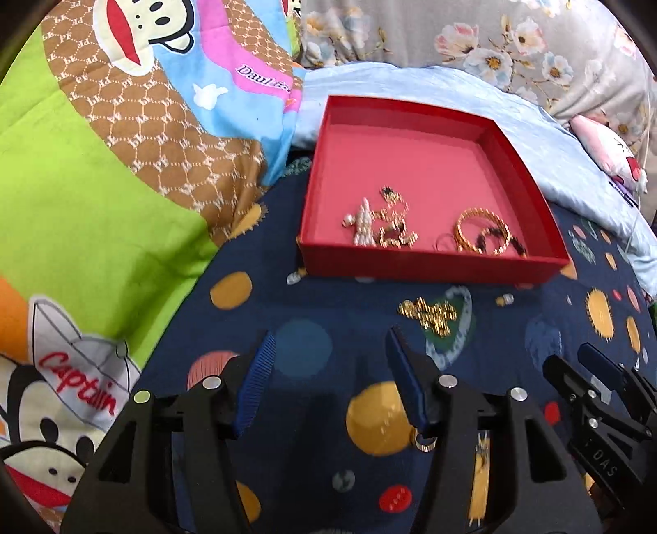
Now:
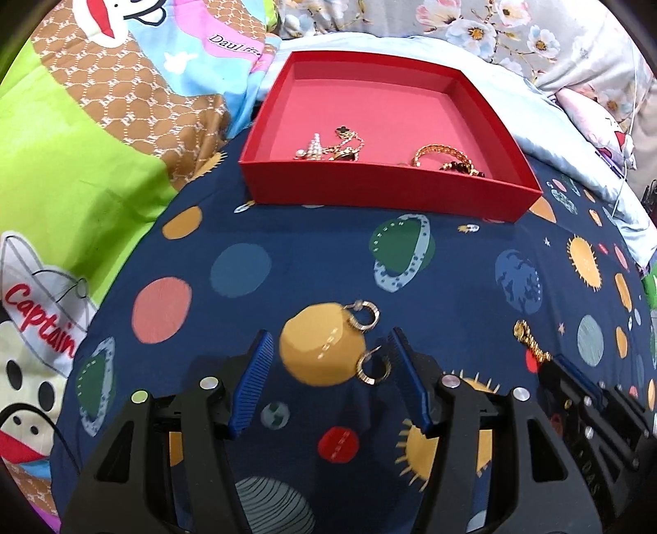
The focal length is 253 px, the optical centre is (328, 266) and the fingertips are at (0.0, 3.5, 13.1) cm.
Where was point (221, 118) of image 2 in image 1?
[259, 168]
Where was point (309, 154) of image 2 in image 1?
[359, 223]
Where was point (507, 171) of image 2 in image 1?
[539, 237]
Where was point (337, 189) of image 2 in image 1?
[391, 269]
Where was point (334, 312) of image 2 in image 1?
[392, 390]
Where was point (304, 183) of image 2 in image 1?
[360, 263]
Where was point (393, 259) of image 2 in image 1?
[441, 337]
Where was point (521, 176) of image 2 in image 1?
[552, 245]
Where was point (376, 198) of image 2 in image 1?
[425, 276]
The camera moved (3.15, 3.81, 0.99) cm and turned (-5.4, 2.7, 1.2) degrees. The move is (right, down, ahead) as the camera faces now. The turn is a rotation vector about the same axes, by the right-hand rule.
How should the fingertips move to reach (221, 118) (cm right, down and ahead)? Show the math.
Match in image 1: (259, 168)
Lens distortion: too large to triangulate
Estimated depth ≈ 24.0 cm
Right of the camera ≈ -12.5 cm
Down from the camera ≈ -17.3 cm
Offset = (right, down, depth) - fingertips = (-12.5, -17.3, 24.0) - (0.0, 3.5, 13.1) = (-12.5, -20.8, 10.9) cm
Is that point where the fingertips would close? no
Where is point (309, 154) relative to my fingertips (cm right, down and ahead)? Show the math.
Match in image 1: (359, 223)
Lens distortion: too large to triangulate
Estimated depth ≈ 19.8 cm
Right of the camera ≈ -1.6 cm
Down from the camera ≈ -9.4 cm
Offset = (right, down, depth) - fingertips = (-1.6, -9.4, 19.8) - (0.0, 3.5, 13.1) = (-1.6, -12.9, 6.7) cm
Is that point where the fingertips would close? no
